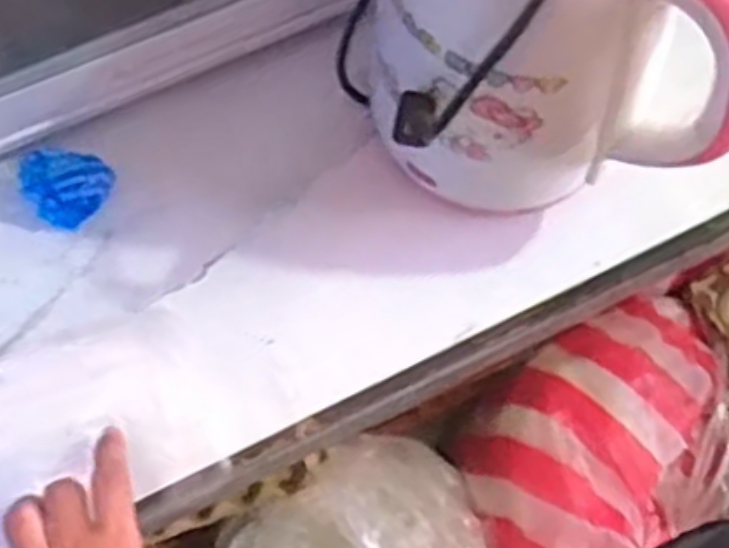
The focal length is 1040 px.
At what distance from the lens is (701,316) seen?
1.120 m

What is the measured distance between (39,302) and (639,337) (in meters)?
0.693

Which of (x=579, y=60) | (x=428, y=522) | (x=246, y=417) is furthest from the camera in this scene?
(x=428, y=522)

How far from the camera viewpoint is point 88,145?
643 millimetres

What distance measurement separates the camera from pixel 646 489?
1.053 m

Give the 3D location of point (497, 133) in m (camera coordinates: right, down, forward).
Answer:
(0.068, -0.071, 0.523)

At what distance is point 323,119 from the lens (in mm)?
636

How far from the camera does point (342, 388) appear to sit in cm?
61.1

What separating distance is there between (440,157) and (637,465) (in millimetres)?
599

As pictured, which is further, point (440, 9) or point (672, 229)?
point (672, 229)

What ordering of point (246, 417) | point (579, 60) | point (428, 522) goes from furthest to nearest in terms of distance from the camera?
point (428, 522), point (246, 417), point (579, 60)

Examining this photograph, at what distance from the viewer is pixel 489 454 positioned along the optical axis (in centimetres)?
120.2

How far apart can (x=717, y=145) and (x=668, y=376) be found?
2.056 ft

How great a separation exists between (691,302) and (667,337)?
5.4 centimetres

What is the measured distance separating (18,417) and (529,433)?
62.2 cm

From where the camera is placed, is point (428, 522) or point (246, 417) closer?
point (246, 417)

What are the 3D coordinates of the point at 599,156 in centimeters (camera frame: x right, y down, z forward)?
(13.2, -6.6, 57.6)

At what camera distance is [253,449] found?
1.983 ft

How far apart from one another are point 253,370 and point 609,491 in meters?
0.563

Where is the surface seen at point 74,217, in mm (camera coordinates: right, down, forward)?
(-175, -34, 639)

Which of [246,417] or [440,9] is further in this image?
[246,417]

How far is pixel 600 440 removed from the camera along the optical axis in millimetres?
1039

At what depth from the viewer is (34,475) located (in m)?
0.606
